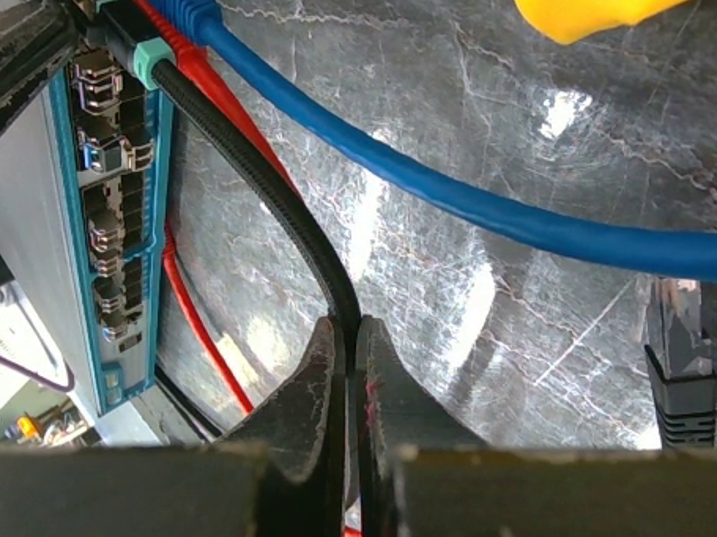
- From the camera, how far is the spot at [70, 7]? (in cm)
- roughly 15.1 centimeters
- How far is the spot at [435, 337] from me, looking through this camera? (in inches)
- roughly 7.2 inches
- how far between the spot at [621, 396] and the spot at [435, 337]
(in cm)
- roughly 5.8 centimeters
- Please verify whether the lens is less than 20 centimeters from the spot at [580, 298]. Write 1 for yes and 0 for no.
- 1
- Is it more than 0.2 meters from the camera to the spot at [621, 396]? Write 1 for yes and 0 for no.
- 0
